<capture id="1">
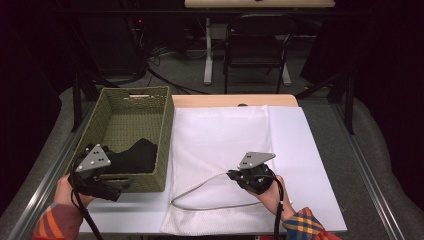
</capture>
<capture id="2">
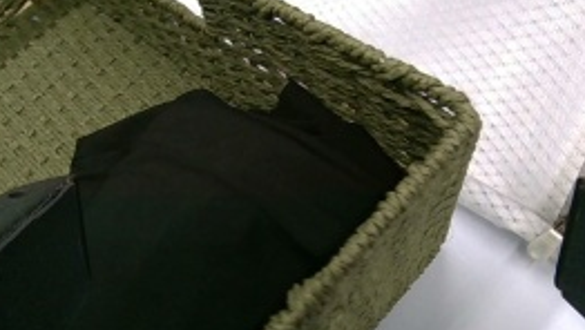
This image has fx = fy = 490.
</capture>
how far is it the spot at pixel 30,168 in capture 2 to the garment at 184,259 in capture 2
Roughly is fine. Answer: The spot at pixel 30,168 in capture 2 and the garment at 184,259 in capture 2 are 19 cm apart.
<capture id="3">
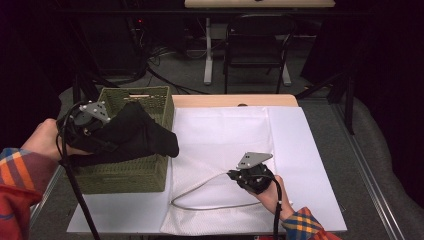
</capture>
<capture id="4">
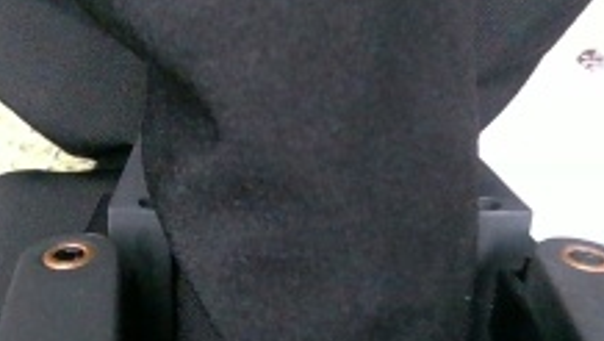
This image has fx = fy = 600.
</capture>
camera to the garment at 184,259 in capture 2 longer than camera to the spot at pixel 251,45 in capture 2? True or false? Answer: false
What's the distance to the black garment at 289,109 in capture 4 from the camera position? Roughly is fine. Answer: The depth at the black garment at 289,109 in capture 4 is 7 cm.
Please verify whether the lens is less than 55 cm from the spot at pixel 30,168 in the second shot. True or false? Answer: true
